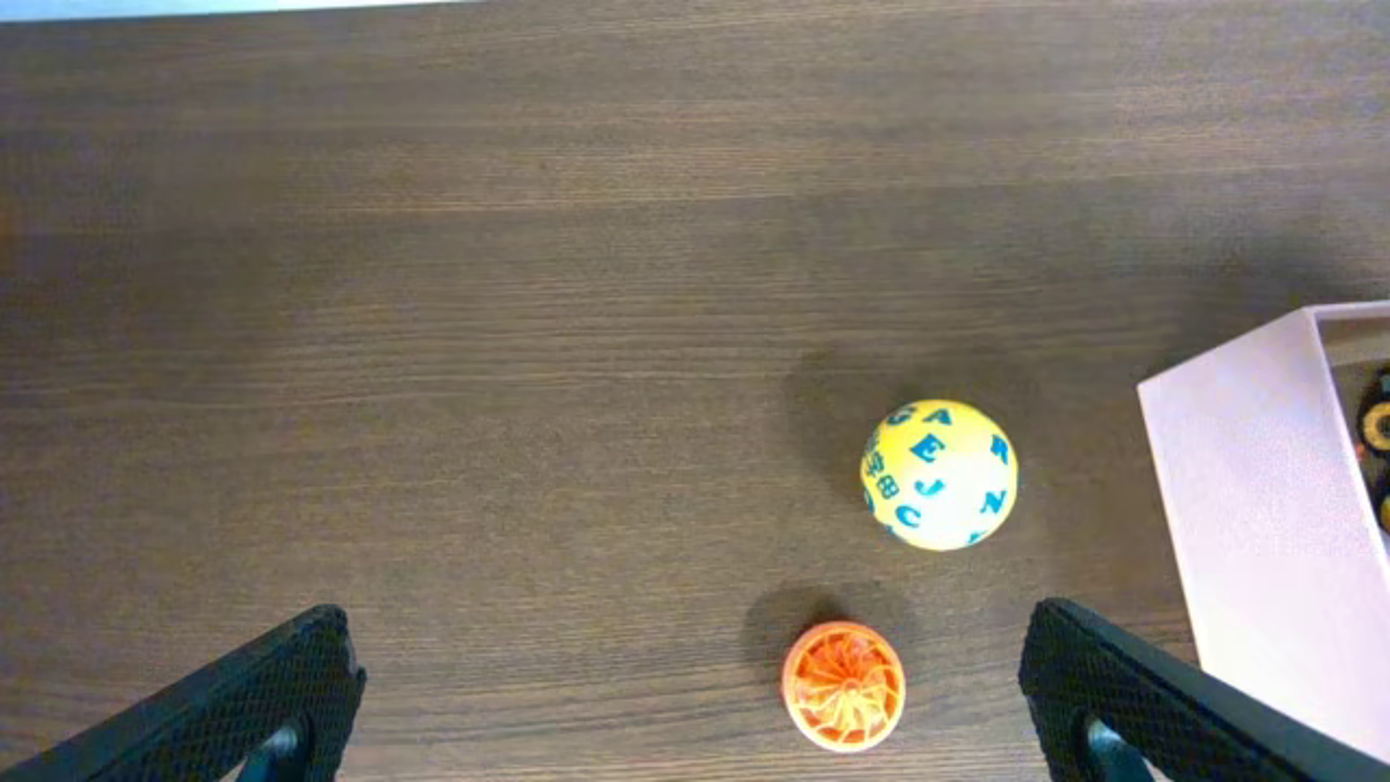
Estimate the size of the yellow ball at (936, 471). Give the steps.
True size ≈ 6.3 cm
Edges: (885, 420), (994, 529)
Apparent size = √((994 - 885)² + (529 - 420)²) = 154 px
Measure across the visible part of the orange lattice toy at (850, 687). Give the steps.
True size ≈ 5.2 cm
Edges: (782, 687), (904, 687)
Apparent size = 904 - 782 = 122 px
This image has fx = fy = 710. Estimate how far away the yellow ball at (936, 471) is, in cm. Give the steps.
Distance from the camera = focal length × true size / apparent size = 710 × 6.3 / 154 = 29.0 cm
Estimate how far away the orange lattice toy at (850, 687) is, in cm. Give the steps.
Distance from the camera = focal length × true size / apparent size = 710 × 5.2 / 122 = 30.3 cm
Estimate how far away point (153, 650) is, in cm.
32.9
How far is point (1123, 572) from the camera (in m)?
0.336
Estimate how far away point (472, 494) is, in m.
0.349
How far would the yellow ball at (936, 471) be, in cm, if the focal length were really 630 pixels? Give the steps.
Distance from the camera = focal length × true size / apparent size = 630 × 6.3 / 154 = 25.8 cm
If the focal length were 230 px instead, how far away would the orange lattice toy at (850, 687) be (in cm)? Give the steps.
Distance from the camera = focal length × true size / apparent size = 230 × 5.2 / 122 = 9.8 cm
